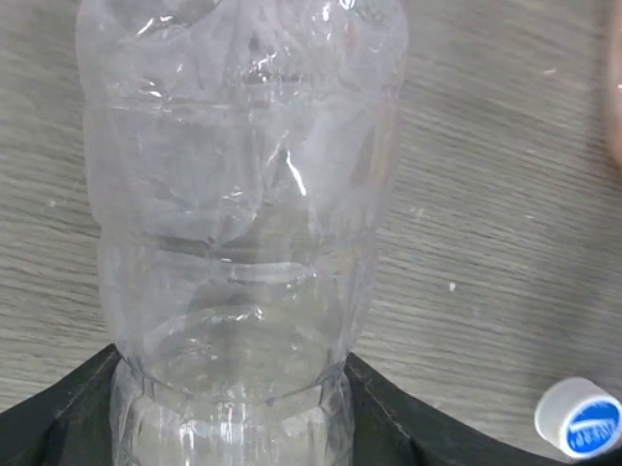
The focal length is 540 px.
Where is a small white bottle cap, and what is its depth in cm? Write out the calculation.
Pixel: (578, 410)
Edge pixels: (559, 448), (600, 388)
Size in the image = √((600 − 559)² + (448 − 388)²) = 73 px
True size ≈ 2.9 cm
Depth = focal length × true size ÷ size in the image = 540 × 2.9 ÷ 73 = 21.5 cm
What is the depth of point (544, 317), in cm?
21.1
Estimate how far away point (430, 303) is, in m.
0.20
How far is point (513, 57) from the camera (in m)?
0.18
